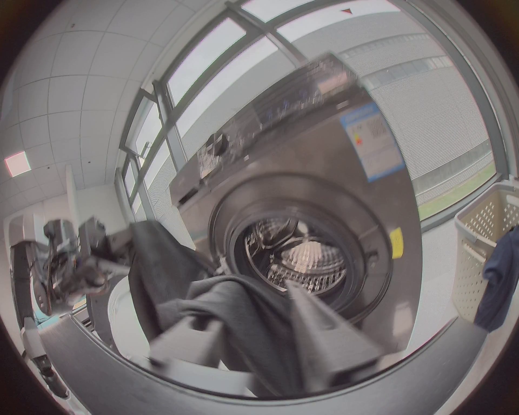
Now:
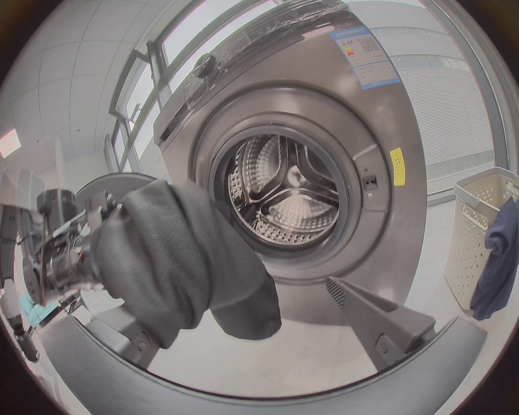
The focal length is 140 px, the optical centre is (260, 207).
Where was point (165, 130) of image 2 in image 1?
[183, 197]
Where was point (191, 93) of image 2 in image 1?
[207, 171]
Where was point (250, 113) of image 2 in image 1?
[264, 197]
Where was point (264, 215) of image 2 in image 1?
[277, 259]
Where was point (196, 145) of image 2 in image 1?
[214, 216]
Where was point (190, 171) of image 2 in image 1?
[210, 238]
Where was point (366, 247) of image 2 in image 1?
[370, 301]
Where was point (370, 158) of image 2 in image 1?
[373, 236]
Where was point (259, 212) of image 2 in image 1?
[272, 256]
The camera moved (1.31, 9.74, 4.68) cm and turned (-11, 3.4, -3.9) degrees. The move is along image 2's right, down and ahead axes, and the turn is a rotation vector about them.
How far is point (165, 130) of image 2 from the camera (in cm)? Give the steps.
In image 1: (183, 197)
Lens distortion: too large to triangulate
Estimated depth ≈ 31.8 cm
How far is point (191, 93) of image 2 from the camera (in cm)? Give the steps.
In image 1: (207, 171)
Lens distortion: too large to triangulate
Estimated depth ≈ 23.7 cm
